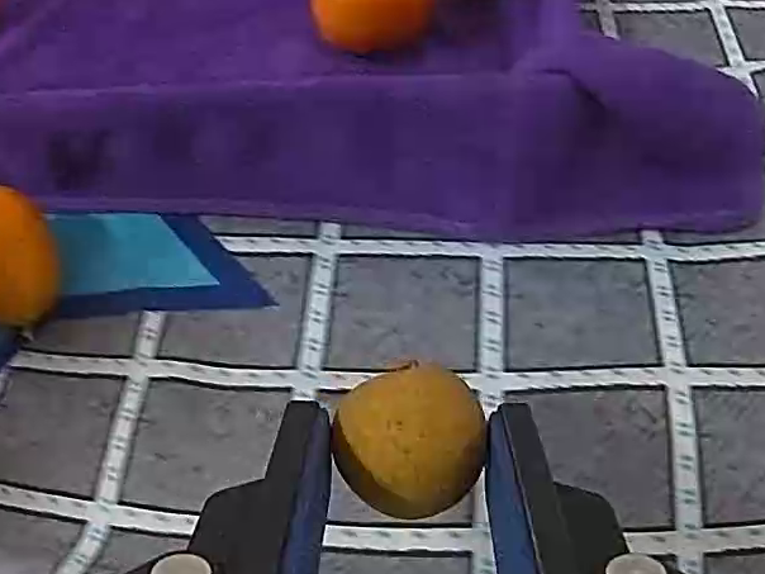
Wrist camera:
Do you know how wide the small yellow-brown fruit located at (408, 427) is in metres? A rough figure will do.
0.02 metres

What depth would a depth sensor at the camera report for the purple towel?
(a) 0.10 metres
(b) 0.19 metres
(b) 0.19 metres

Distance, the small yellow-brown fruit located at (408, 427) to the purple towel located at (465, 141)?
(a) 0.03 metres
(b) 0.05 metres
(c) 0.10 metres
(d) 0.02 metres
(c) 0.10 metres

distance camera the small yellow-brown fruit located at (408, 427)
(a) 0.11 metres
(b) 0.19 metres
(a) 0.11 metres

